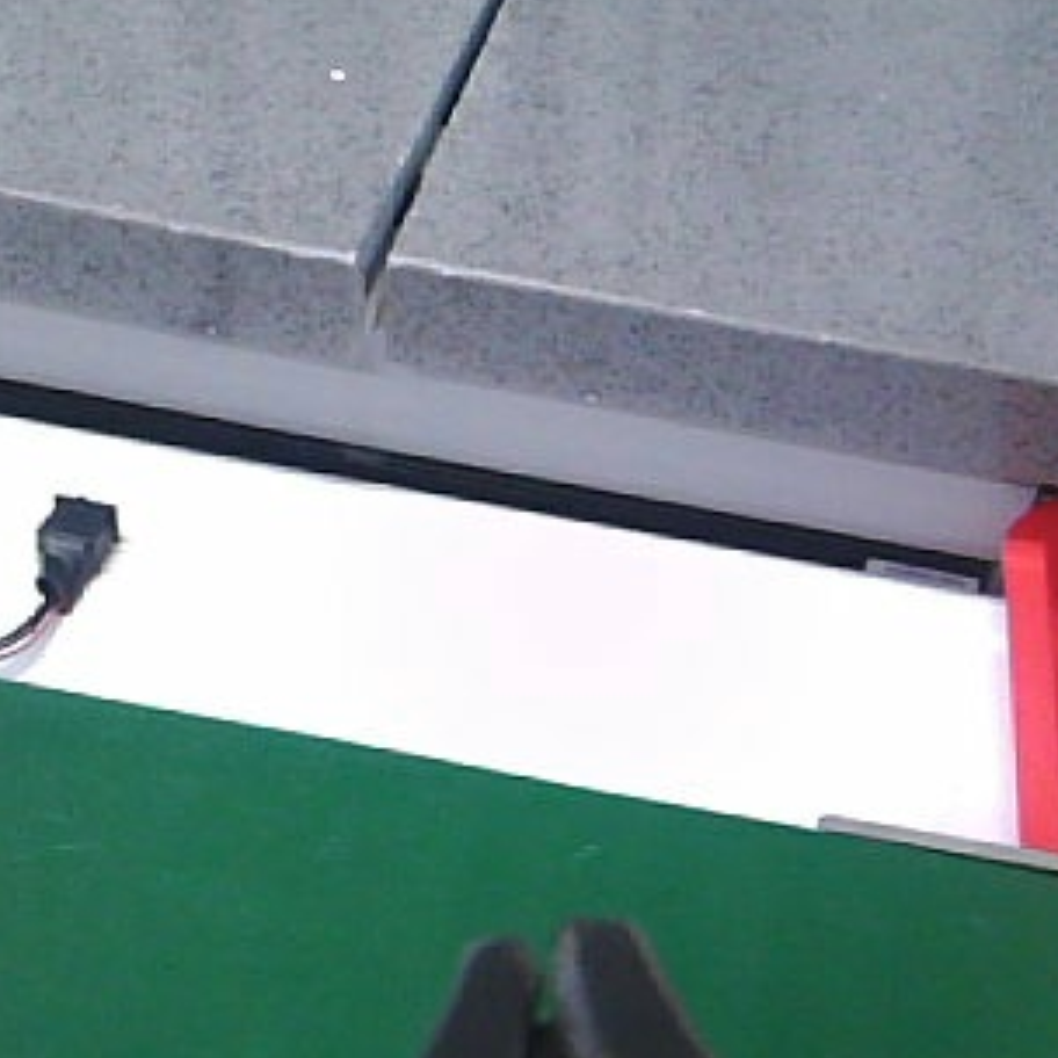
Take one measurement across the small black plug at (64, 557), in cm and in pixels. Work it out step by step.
Physical size ≈ 3.6 cm
Endpoints: (43, 594), (98, 501)
Size in the image = sqrt((98 - 43)^2 + (594 - 501)^2) = 108 px
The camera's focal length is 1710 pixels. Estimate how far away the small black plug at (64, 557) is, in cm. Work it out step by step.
Depth = focal length * physical size / size in the image = 1710 * 3.6 / 108 = 57.0 cm
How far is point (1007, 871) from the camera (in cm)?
40.5
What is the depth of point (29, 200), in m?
0.530
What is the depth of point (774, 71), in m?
0.641
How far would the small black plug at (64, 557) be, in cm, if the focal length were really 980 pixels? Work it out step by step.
Depth = focal length * physical size / size in the image = 980 * 3.6 / 108 = 32.7 cm
